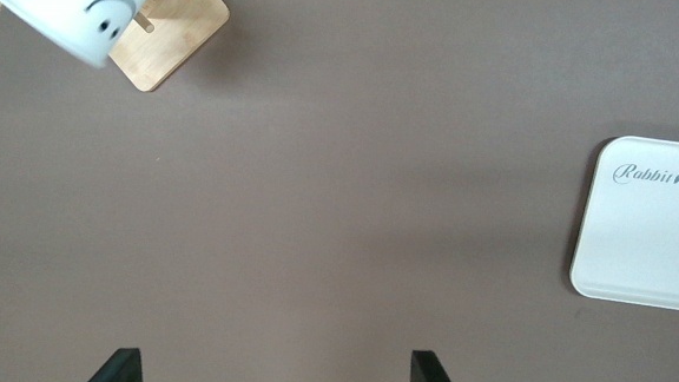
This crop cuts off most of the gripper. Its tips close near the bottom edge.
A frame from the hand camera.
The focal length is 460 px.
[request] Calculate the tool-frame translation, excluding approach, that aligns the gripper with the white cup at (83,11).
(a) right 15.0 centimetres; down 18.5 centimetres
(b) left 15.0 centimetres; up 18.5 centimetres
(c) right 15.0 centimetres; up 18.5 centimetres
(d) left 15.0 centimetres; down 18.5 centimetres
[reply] (b) left 15.0 centimetres; up 18.5 centimetres
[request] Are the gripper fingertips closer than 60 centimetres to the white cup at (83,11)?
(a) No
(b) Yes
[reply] (b) Yes
